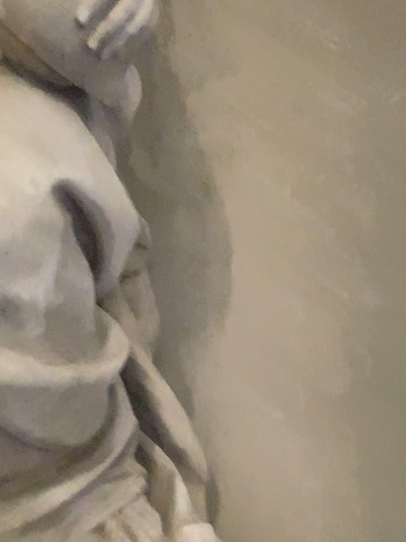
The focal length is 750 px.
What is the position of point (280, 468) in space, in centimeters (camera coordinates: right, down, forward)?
(24, 61, 226)

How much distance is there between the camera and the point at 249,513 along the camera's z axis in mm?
2279

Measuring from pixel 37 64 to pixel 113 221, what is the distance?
37 cm

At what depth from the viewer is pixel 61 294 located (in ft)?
4.96

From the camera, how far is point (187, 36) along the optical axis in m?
2.67

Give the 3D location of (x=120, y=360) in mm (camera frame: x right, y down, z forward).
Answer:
(-197, 215, 1777)

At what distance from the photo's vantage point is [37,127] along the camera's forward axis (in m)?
1.50

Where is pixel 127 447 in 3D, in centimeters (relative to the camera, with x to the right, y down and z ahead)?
(-19, 45, 188)

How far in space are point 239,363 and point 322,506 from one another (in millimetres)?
507

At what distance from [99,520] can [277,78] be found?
1.50 metres

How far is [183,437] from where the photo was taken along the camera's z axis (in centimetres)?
211

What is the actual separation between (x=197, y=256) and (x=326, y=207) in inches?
17.7

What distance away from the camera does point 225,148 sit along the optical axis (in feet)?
8.28

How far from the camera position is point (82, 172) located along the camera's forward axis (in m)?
1.54

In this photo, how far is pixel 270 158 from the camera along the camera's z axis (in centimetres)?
245

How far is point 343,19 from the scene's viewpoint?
2.38 metres
